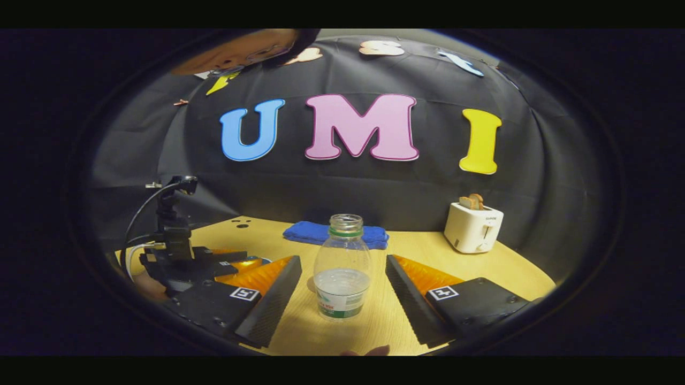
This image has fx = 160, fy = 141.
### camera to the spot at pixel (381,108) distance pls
429 mm

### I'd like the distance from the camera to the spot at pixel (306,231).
569 mm

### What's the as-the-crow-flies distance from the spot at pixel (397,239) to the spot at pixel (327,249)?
433 mm

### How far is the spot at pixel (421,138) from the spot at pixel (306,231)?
550 mm

